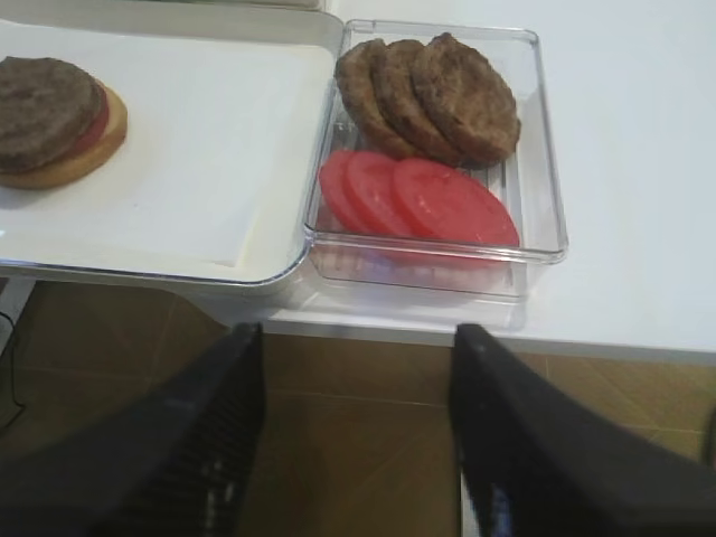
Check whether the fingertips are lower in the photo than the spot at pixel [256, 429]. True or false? False
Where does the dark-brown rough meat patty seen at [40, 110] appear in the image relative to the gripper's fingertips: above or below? Above
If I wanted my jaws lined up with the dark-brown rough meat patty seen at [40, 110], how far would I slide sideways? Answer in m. 0.192 m left
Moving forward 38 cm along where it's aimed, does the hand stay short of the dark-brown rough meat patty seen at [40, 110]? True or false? False
